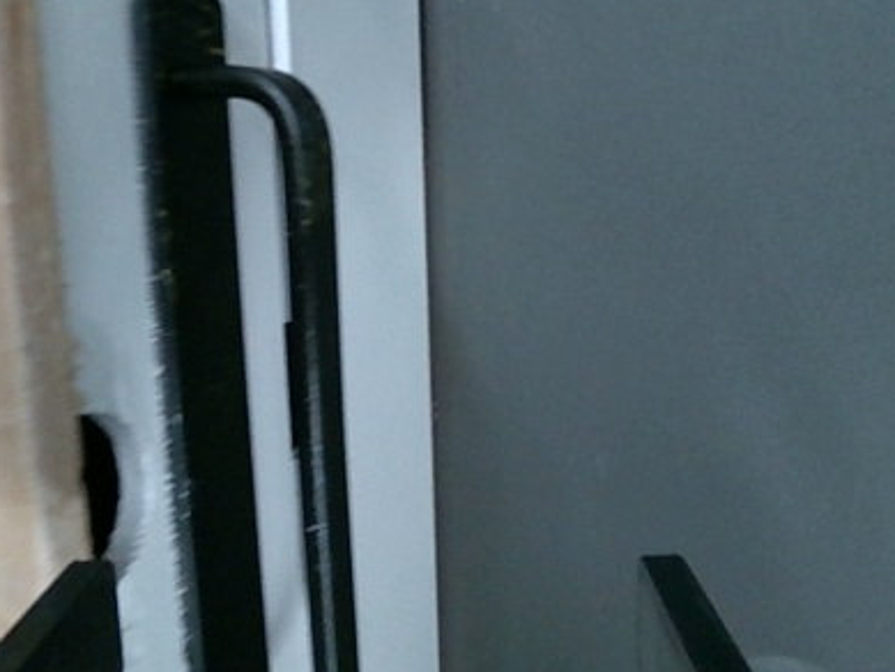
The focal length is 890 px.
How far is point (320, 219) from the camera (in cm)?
18.9
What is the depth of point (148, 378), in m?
0.188
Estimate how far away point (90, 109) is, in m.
0.168
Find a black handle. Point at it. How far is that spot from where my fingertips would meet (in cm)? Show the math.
Where the fingertips would meet: at (381, 616), depth ≈ 16.4 cm
Black handle: at (192, 84), depth ≈ 18.8 cm
Forward = object depth − fingertip depth = 18.8 − 16.4 = 2.4 cm
Right of the fingertips ≈ -4.1 cm
Down from the fingertips ≈ -10.3 cm
Distance = √(forward² + right² + down²) = √(2.4² + (-4.1)² + (-10.3)²) = 11.3 cm
